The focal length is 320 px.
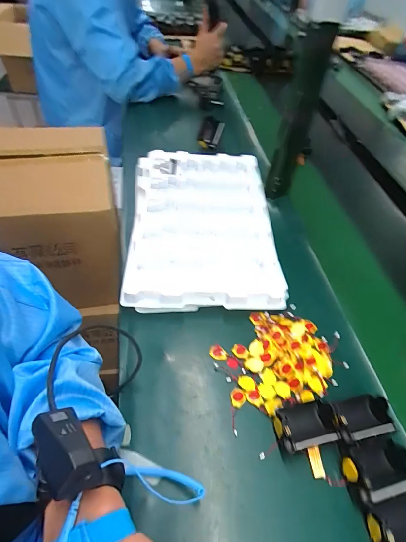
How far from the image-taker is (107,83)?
43.67 inches

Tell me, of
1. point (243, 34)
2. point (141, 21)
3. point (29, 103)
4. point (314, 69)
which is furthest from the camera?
point (243, 34)

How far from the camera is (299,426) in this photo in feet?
1.20

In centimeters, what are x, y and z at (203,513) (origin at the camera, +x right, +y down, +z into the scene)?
(0.1, 26.8, 32.5)

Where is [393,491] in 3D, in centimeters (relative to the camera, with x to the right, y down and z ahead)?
(20.9, 24.3, 31.7)

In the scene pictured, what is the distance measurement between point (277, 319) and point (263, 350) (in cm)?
6.0

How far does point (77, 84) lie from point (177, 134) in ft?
1.26

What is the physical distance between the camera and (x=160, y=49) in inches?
55.79

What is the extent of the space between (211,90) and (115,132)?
36.2 centimetres

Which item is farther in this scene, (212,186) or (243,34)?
(243,34)

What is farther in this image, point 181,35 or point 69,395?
point 181,35

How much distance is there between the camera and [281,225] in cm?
67.0

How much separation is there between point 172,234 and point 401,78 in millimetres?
1335

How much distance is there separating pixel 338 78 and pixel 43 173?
131.1 centimetres

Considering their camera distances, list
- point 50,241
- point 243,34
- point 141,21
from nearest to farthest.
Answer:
point 50,241
point 141,21
point 243,34

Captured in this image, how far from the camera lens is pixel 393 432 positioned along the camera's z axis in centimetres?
36.0

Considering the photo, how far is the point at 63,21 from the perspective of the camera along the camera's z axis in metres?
1.14

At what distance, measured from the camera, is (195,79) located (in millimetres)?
1212

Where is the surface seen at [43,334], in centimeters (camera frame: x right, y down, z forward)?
(-16.1, 6.6, 32.8)

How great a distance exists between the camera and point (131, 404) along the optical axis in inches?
16.38

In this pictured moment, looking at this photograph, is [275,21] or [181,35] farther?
[275,21]

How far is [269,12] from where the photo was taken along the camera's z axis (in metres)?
2.40

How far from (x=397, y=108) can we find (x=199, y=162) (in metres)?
0.77
